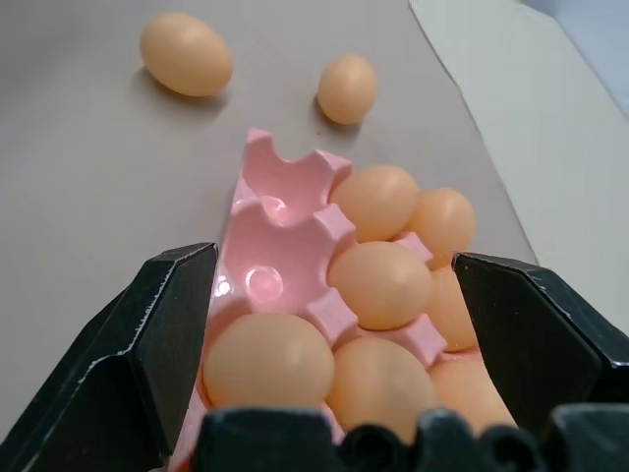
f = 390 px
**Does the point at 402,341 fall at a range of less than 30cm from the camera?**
yes

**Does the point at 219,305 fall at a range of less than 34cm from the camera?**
yes

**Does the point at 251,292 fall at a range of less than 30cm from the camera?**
yes

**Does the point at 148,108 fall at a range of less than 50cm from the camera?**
yes

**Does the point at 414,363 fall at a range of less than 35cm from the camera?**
yes

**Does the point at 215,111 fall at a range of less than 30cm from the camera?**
yes

